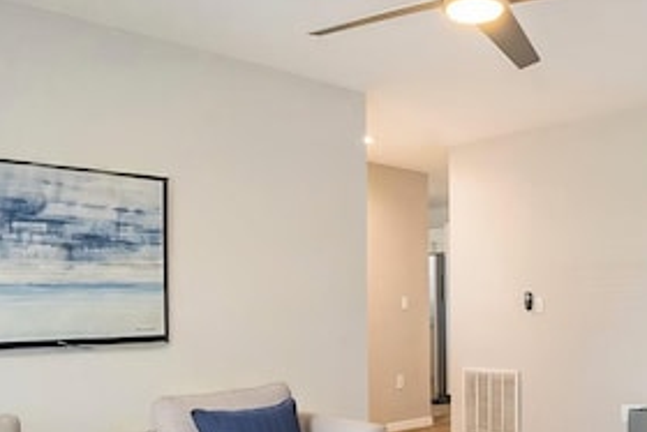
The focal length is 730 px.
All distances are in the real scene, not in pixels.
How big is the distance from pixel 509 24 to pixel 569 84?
1.90m

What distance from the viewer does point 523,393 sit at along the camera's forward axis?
5393mm

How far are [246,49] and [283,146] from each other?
58 centimetres

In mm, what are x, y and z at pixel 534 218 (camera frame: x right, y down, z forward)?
(1633, 15, 5457)

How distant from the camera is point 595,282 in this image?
4986 millimetres

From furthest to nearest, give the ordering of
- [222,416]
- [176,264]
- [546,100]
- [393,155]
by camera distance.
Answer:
[393,155], [546,100], [176,264], [222,416]

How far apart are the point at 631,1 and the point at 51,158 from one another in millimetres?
2658

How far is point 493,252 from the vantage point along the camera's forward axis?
5.77 m

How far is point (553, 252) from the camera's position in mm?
5297

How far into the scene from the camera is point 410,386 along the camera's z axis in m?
7.09

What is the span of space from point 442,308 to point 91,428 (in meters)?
6.07

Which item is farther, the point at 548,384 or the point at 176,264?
the point at 548,384

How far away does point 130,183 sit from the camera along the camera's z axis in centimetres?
379

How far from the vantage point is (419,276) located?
7.33 m

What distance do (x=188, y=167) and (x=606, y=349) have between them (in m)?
3.04

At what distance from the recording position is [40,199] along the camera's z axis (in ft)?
11.6

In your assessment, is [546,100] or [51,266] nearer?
[51,266]

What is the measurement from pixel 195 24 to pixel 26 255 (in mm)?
1302

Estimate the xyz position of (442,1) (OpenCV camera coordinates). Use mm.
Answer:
(403, -694, 2452)

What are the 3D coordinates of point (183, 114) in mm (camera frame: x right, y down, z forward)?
(-677, -498, 4018)

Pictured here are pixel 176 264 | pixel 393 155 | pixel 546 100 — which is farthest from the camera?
pixel 393 155

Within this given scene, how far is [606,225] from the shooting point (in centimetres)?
496
